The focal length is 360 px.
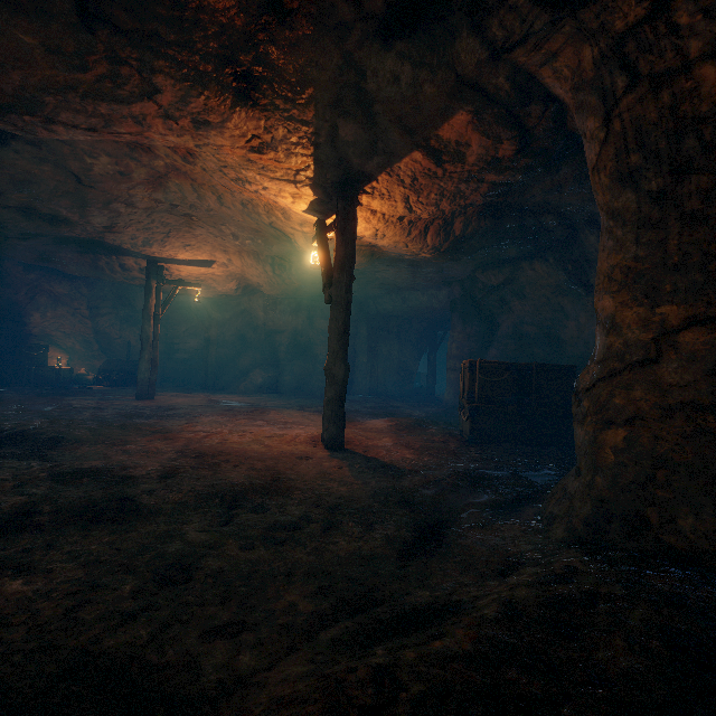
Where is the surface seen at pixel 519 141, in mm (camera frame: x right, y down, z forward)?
(2341, -3134, 5184)

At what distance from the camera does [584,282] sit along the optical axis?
938 centimetres

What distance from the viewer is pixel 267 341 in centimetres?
1898

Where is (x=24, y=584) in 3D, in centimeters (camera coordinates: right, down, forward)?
(-197, 133, 211)

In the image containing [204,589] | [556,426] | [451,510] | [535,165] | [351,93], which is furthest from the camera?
[556,426]

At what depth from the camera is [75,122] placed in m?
5.10

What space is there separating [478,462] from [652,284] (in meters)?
3.48

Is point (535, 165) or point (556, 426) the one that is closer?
point (535, 165)

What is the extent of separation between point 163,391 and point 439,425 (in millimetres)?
12199

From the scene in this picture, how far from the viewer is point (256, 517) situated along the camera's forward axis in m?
3.25

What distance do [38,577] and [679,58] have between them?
5.90 m

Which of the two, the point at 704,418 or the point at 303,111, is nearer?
the point at 704,418

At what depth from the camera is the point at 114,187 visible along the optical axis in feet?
26.4

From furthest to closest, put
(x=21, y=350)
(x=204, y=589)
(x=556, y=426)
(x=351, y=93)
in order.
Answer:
(x=21, y=350), (x=556, y=426), (x=351, y=93), (x=204, y=589)

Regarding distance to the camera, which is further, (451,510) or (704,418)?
(451,510)

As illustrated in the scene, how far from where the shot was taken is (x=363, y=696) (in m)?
1.28

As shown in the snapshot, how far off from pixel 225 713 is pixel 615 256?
4316 millimetres

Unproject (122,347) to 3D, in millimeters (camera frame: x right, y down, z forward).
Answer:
(-12899, -582, 19609)

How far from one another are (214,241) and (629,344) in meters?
11.6

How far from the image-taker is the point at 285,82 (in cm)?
456

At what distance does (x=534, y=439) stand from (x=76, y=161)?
10.6m

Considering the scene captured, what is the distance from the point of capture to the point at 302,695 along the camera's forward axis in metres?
1.36

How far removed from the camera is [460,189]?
6508 mm
